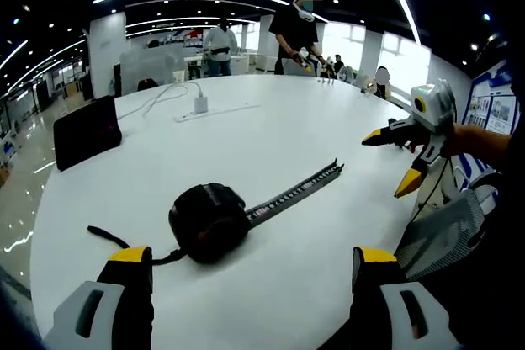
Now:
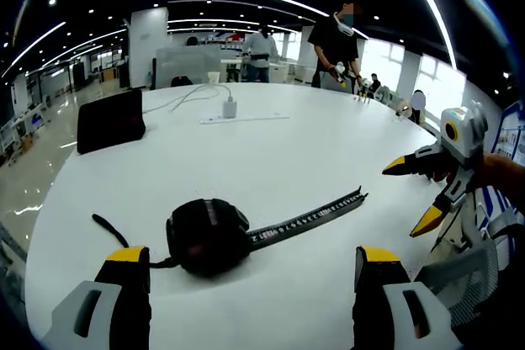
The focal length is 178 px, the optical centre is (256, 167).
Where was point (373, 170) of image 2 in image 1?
[349, 143]
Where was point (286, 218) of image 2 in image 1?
[273, 195]
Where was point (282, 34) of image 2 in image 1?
[240, 26]
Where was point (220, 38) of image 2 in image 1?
[178, 37]
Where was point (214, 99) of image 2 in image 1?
[185, 97]
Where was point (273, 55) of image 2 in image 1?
[233, 47]
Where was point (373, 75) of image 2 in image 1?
[336, 56]
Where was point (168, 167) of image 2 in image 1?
[152, 168]
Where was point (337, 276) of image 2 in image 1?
[332, 240]
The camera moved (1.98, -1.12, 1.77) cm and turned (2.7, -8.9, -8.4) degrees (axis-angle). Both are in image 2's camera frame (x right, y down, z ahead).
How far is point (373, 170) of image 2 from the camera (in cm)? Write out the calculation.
Match in image 1: (349, 143)
Lens distortion: too large to triangulate
Estimated depth ~ 41.0 cm
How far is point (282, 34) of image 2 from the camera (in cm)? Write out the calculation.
Match in image 1: (240, 26)
Lens distortion: too large to triangulate
Estimated depth ~ 527.7 cm
